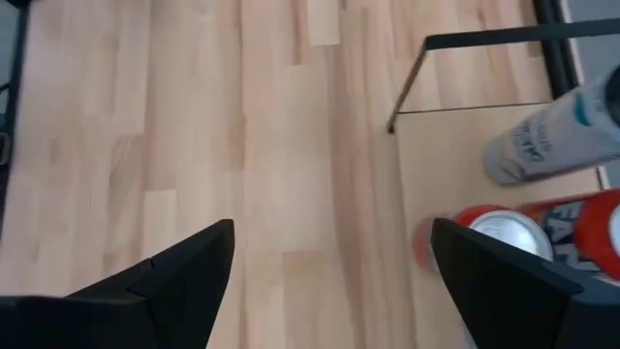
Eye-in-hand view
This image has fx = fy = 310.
> So how far away from us is the red can at pixel (577, 219) in this picture? Tell me briefly.
21.7 centimeters from the camera.
> How far apart sideways are the gripper tips and the white can at pixel (565, 140), and in what direction? Tell me briefly.
I'd say 16.4 centimeters right.
> how much left or right till im lined up with the red can at pixel (577, 219)
Tell me briefly.
Just about 17.8 centimeters right.
